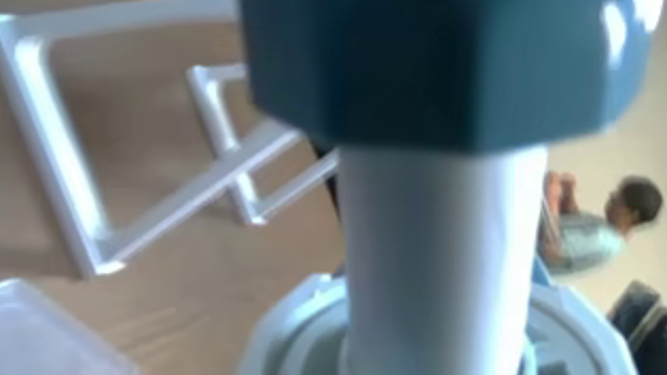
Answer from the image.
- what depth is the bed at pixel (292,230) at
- I can't find the bed in this picture.
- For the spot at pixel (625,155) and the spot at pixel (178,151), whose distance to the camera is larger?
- the spot at pixel (625,155)
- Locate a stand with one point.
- (49,138)
